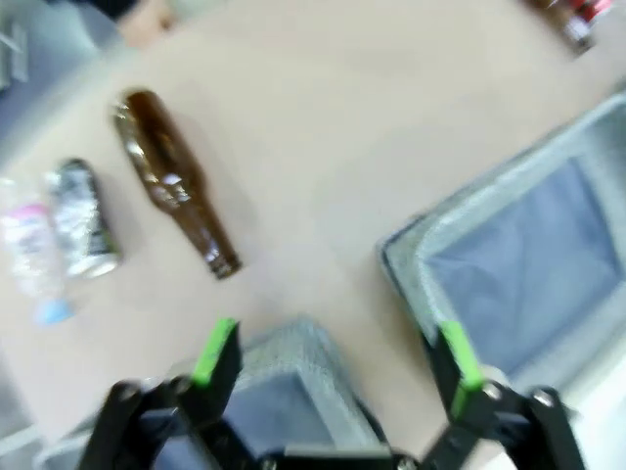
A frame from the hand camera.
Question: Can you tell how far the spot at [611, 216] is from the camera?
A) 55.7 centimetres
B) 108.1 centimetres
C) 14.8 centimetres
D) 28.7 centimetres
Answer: D

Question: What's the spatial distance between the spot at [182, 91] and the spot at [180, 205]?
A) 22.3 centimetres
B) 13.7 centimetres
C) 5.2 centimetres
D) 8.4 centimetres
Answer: B

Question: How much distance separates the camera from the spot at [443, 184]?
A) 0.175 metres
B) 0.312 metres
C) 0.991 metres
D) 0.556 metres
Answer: B

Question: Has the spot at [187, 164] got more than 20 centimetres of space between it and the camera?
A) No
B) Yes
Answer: B

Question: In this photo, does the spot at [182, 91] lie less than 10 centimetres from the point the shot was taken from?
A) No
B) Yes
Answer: A

